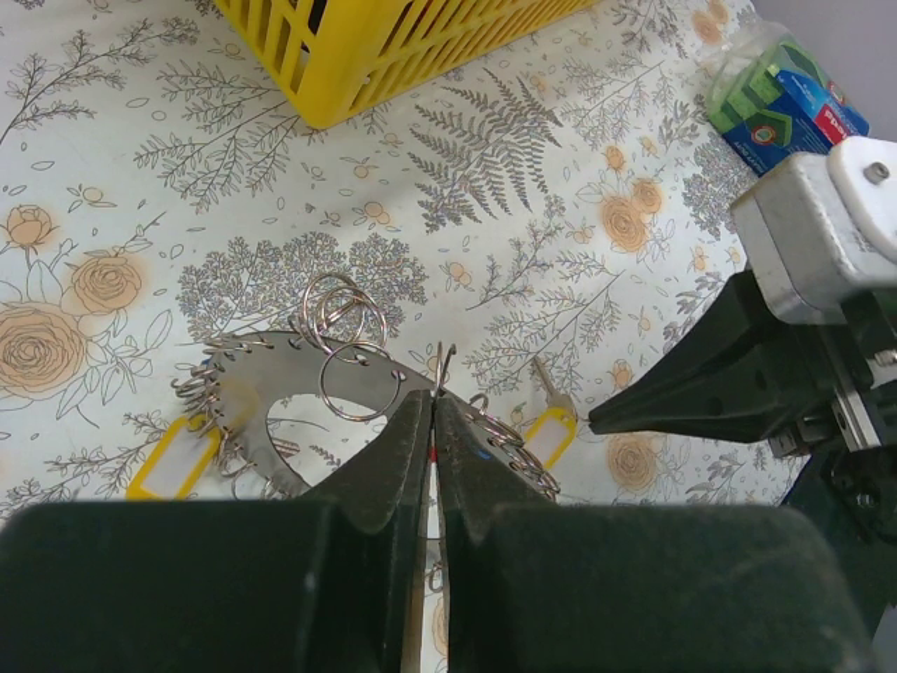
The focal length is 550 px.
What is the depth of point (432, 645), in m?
0.27
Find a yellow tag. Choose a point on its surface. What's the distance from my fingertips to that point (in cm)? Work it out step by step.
Where the fingertips would meet: at (432, 408), depth: about 14.9 cm
Yellow tag: at (182, 454), depth: about 24.2 cm
Ahead = object depth - fingertip depth = 24.2 - 14.9 = 9.3 cm
Right of the fingertips: about -11.1 cm
Down from the fingertips: about 3.2 cm
Straight-line distance = sqrt(ahead^2 + right^2 + down^2) = sqrt(9.3^2 + (-11.1)^2 + 3.2^2) = 14.8 cm
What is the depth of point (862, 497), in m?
0.43
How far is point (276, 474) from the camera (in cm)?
25.2
